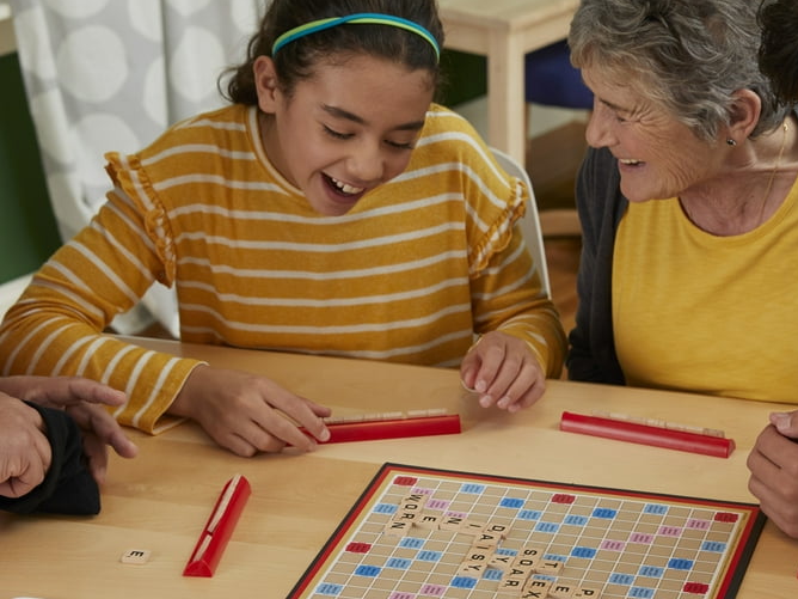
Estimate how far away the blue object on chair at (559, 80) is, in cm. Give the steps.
Opposite edges: (563, 41), (563, 108)
Real span ≈ 12.8 cm
Span in the image = 108 - 41 = 67 px
Focal length ≈ 2450 px
Distance from the camera = focal length · real span / span in the image = 2450 · 12.8 / 67 = 468.1 cm
